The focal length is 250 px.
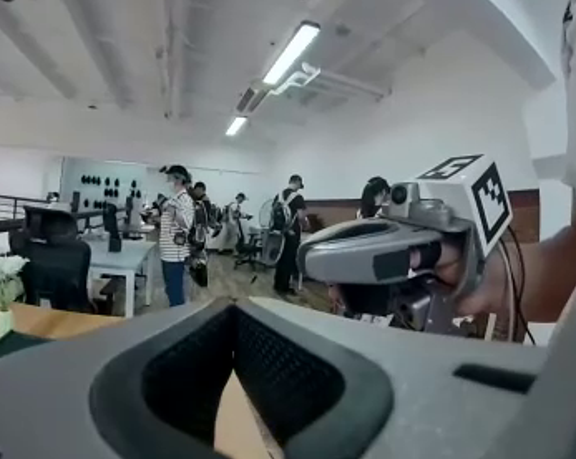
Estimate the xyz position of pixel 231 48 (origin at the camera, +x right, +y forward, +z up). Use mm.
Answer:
(-691, 2874, 2528)

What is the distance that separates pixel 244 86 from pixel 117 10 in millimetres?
2477

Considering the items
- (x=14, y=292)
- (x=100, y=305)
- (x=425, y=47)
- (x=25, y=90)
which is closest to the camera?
(x=14, y=292)

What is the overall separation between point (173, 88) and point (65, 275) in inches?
161.45

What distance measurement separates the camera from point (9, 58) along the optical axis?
6.703 ft

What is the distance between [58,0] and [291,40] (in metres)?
3.060

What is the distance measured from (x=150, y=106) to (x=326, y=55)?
4262mm

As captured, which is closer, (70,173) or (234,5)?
(234,5)

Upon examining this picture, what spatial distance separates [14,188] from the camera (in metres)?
3.703

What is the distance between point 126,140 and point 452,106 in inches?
236.09

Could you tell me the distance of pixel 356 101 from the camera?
12.027 feet

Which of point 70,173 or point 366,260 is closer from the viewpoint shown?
point 366,260

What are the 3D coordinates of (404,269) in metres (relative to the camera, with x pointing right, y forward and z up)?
(0.086, 0.188, -0.031)

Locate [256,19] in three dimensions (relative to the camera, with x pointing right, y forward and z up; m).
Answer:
(-0.249, 2.292, 2.446)

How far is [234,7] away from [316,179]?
3309mm

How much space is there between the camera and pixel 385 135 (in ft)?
10.605

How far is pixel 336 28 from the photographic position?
194.6 centimetres

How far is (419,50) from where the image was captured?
2.507m

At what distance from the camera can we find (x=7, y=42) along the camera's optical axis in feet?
5.439

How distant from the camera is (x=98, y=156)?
4.504m

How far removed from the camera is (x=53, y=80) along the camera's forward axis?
9.918 feet

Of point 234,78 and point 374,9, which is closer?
point 374,9

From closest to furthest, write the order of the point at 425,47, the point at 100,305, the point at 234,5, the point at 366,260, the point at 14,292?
the point at 366,260
the point at 14,292
the point at 100,305
the point at 234,5
the point at 425,47
